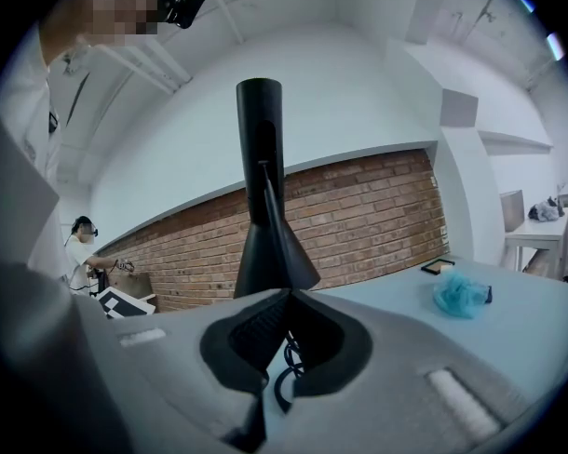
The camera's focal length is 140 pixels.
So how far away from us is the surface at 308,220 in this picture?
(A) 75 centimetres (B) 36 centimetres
(A)

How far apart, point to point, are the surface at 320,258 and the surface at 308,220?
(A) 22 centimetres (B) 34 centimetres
(A)

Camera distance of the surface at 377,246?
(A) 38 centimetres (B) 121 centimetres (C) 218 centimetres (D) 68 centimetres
(D)

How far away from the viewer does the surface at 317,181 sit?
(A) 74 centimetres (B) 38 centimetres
(A)

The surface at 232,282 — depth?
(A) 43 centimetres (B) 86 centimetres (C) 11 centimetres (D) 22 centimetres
(B)

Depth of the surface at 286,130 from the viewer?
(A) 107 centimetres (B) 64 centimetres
(B)

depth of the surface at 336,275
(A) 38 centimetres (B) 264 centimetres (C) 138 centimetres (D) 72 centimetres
(D)

